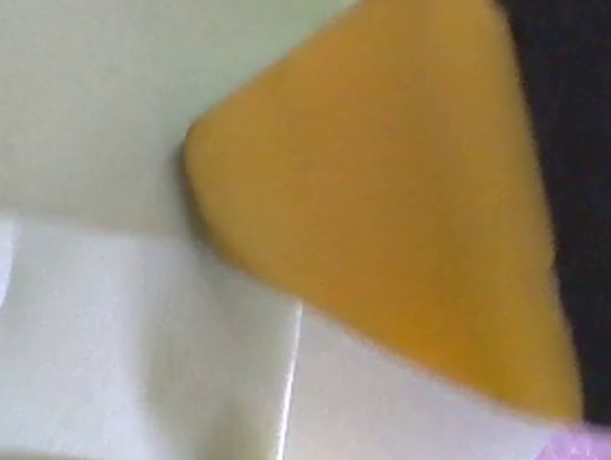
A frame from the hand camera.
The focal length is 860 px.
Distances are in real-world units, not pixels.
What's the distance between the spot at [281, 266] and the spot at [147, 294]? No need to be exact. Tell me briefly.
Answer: It's about 2 centimetres.
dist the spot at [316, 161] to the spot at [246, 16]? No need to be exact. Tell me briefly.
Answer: About 3 centimetres, straight-line.
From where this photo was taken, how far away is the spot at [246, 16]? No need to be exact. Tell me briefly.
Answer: Somewhere near 9 centimetres.
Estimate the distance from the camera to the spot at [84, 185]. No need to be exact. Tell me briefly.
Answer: It's about 8 centimetres away.
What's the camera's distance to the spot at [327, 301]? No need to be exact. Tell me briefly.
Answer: Around 7 centimetres.
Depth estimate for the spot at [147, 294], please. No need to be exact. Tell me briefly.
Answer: Maybe 9 centimetres.
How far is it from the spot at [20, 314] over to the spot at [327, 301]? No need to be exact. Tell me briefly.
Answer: About 3 centimetres.
